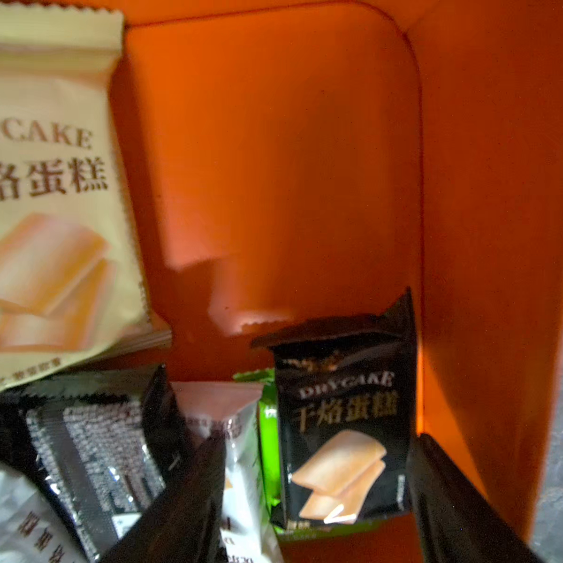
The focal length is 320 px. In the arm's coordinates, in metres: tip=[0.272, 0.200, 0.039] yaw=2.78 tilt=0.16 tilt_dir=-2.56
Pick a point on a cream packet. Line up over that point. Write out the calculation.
Cream packet: pixel (1, 195)
Where the gripper would land: (315, 452)
Gap right in the picture: about -0.068 m
Gap up in the picture: about 0.072 m
Picture right, in the arm's axes = (cos(yaw), sin(yaw)) = (cos(2.78), sin(2.78)) = (-0.935, 0.354)
Picture up, in the arm's axes = (-sin(yaw), cos(yaw)) = (-0.354, -0.935)
Move = gap right * picture right + gap up * picture up = -0.068 * (-0.935, 0.354) + 0.072 * (-0.354, -0.935) = (0.038, -0.091) m
New position = tip + move = (0.272, 0.200) + (0.038, -0.091) = (0.310, 0.109) m
Length of the move = sqrt(0.038^2 + (-0.091)^2) = 0.099 m
Lined up before moving (within 0.02 m)? 0.099 >= 0.02, so no
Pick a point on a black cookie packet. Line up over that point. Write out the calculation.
Black cookie packet: pixel (342, 415)
Where the gripper would land: (315, 452)
Gap right in the picture: about 0.008 m
Gap up in the picture: about 0.012 m
Picture right, in the arm's axes = (cos(yaw), sin(yaw)) = (cos(2.78), sin(2.78)) = (-0.935, 0.354)
Picture up, in the arm's axes = (-sin(yaw), cos(yaw)) = (-0.354, -0.935)
Move = gap right * picture right + gap up * picture up = 0.008 * (-0.935, 0.354) + 0.012 * (-0.354, -0.935) = (-0.012, -0.008) m
New position = tip + move = (0.272, 0.200) + (-0.012, -0.008) = (0.260, 0.192) m
Length of the move = sqrt((-0.012)^2 + (-0.008)^2) = 0.014 m
Lined up before moving (within 0.02 m)? 0.014 < 0.02, so yes
